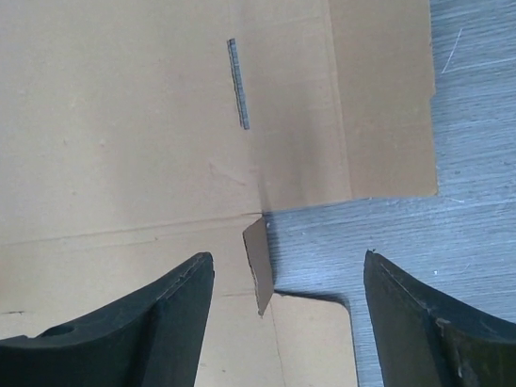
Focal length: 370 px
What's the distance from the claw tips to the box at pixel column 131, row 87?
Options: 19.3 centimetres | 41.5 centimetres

19.3 centimetres

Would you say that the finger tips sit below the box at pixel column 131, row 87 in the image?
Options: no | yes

yes

